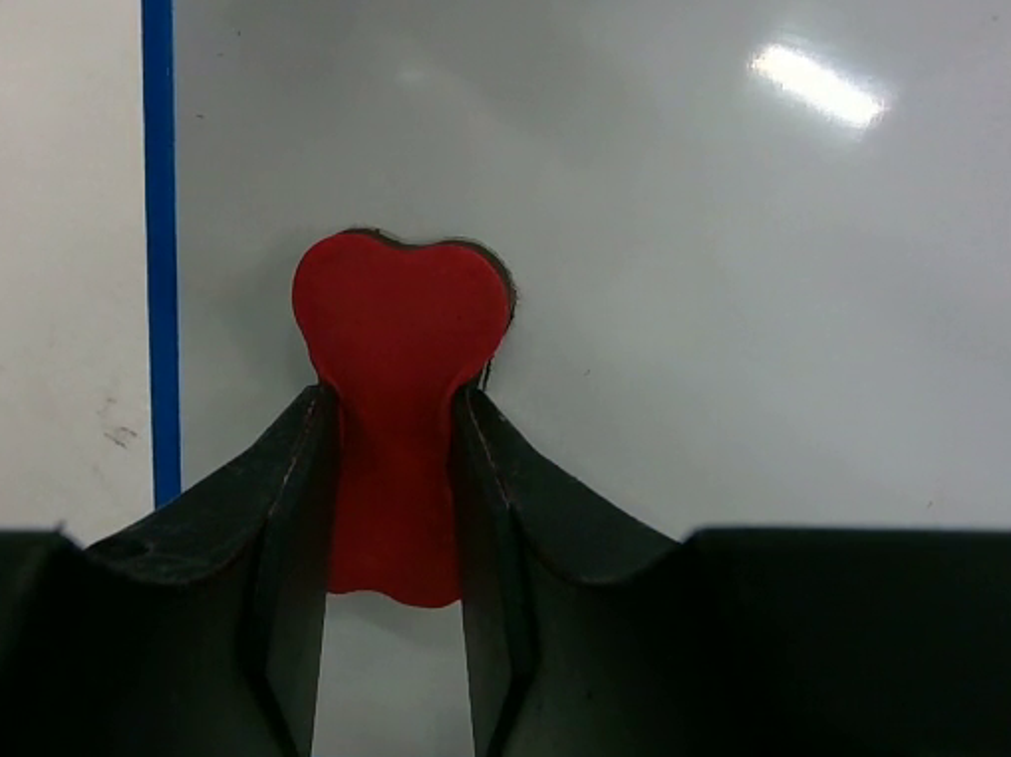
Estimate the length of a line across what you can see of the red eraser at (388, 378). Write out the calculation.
Real size ≈ 6.5 cm
Edges: (352, 590), (411, 248)
Size in pixels = √((411 - 352)² + (590 - 248)²) = 347 px
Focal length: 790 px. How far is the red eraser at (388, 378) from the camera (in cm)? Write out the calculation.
Distance from the camera = focal length × real size / size in pixels = 790 × 6.5 / 347 = 14.8 cm
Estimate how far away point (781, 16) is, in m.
0.145
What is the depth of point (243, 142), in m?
0.155
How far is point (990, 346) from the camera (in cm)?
15.6
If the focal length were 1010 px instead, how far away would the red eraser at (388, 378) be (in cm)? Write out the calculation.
Distance from the camera = focal length × real size / size in pixels = 1010 × 6.5 / 347 = 18.9 cm
